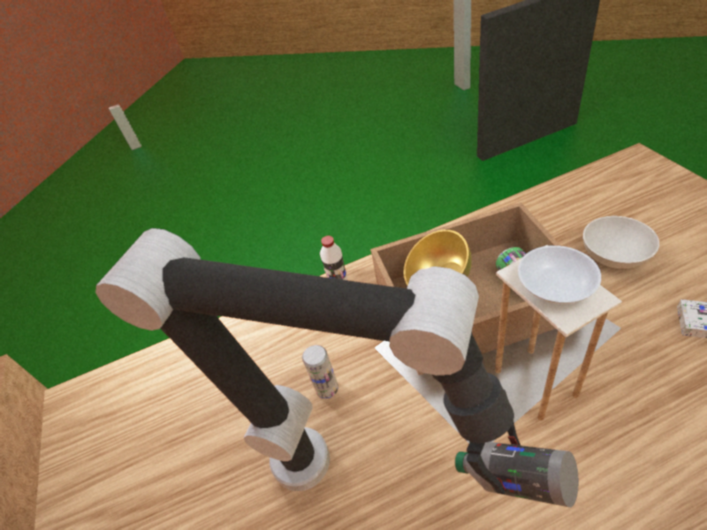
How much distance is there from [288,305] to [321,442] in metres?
0.486

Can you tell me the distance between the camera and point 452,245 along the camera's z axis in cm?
112.3

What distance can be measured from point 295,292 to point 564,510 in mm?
636

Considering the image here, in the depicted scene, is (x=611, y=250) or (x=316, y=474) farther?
(x=611, y=250)

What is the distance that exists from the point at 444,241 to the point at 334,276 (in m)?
0.299

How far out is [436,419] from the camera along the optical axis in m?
0.973

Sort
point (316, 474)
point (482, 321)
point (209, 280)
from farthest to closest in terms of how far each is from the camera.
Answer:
point (482, 321)
point (316, 474)
point (209, 280)

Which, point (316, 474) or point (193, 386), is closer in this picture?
point (316, 474)

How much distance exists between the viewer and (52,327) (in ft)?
7.570

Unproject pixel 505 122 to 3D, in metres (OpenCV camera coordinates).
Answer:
(0.812, -0.765, 2.571)

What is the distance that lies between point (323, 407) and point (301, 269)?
132.5 cm

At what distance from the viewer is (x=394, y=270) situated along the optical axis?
1231 mm

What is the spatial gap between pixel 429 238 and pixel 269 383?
546 mm

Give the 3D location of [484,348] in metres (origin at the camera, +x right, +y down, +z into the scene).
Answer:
(0.287, 0.183, 1.048)

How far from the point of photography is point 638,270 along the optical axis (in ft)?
3.777

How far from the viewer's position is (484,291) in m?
1.176

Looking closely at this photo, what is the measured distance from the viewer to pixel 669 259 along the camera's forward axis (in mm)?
1161

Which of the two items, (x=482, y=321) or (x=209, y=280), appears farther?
(x=482, y=321)

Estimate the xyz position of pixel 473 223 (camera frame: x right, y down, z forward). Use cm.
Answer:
(29.9, -10.2, 119.6)

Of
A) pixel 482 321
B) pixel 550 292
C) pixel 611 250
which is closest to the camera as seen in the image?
pixel 550 292

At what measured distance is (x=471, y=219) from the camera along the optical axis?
119.2 cm

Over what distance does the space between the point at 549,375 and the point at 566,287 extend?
0.165 metres

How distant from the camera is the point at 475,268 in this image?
4.043 ft
